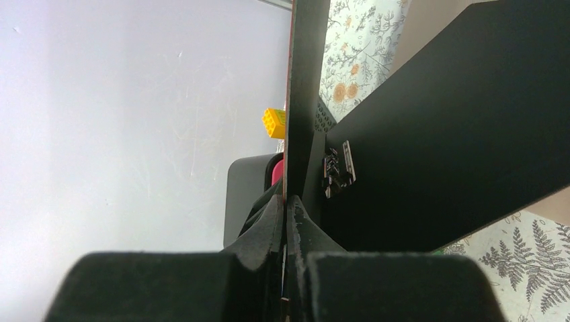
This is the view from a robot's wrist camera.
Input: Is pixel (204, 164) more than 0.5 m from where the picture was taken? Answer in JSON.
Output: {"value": true}
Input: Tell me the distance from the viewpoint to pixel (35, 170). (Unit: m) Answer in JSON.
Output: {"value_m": 0.641}
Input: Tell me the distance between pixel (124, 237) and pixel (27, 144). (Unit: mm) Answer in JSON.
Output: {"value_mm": 306}
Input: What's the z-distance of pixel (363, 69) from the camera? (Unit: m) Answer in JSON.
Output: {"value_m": 0.513}
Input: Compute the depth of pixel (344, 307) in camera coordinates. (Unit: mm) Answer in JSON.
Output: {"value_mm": 30}
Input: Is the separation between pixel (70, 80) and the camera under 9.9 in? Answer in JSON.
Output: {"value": false}
